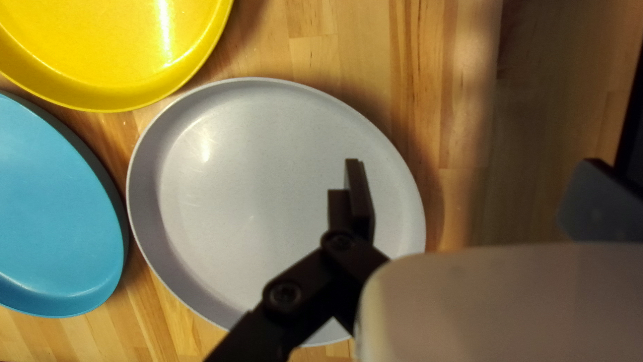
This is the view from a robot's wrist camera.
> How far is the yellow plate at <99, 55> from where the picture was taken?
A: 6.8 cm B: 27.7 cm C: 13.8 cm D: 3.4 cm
B
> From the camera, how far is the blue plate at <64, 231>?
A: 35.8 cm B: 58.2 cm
A
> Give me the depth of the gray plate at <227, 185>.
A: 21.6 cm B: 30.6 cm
B
